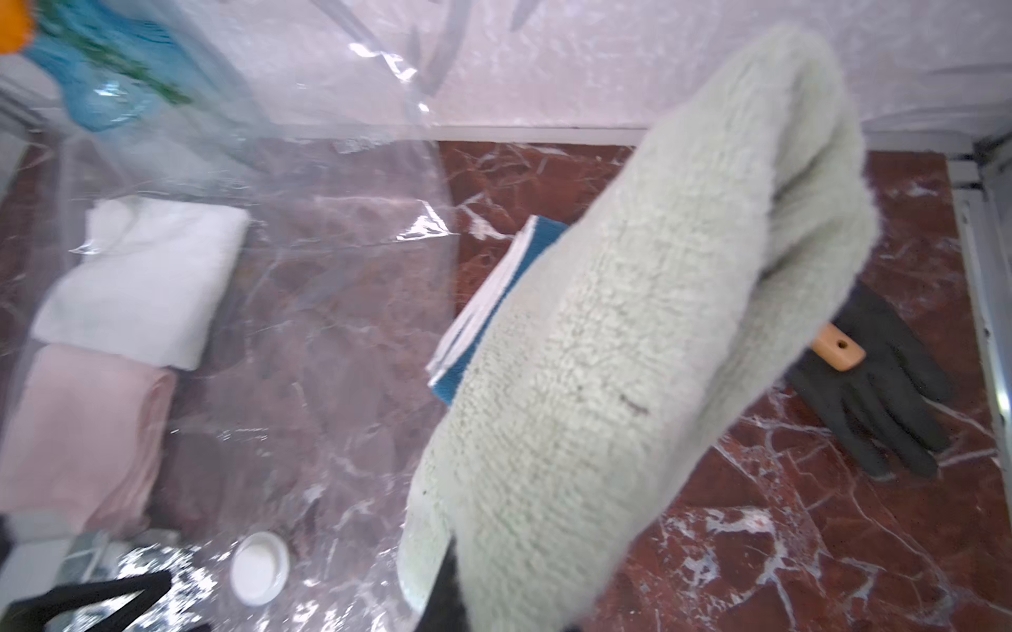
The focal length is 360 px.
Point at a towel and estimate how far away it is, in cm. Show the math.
Pixel: (132, 306)
Opposite edges: (112, 354), (166, 200)
Size in pixels = √((166 − 112)² + (354 − 200)²) = 163 px
Real size ≈ 17.3 cm
Distance = focal length × real size ÷ size in pixels = 360 × 17.3 ÷ 163 = 38.2 cm
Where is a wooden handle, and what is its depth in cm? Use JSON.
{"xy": [838, 349], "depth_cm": 28.2}
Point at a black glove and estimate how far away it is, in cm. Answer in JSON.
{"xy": [869, 404], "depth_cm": 28.0}
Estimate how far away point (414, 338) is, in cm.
36.4
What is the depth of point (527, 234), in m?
0.331
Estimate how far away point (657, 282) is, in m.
0.063
